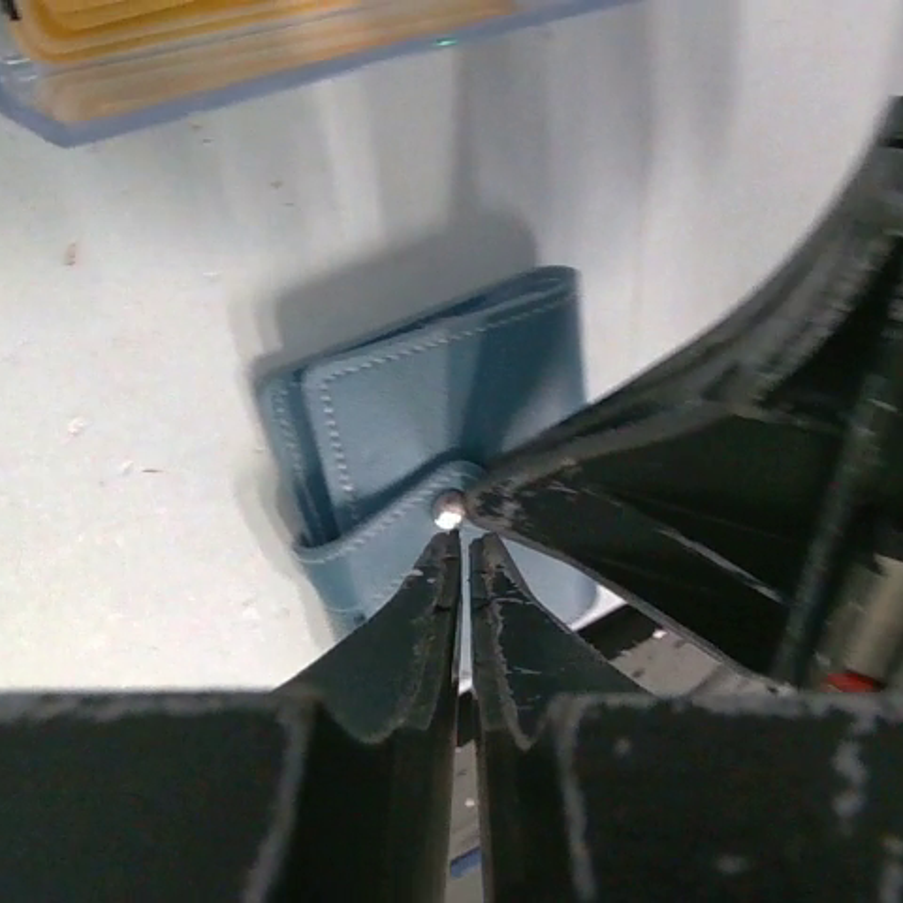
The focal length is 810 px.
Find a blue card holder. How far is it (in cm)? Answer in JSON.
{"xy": [403, 409], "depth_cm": 18.0}
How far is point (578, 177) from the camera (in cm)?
19.4
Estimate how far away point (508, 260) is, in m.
0.194
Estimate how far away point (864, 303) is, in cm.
11.4
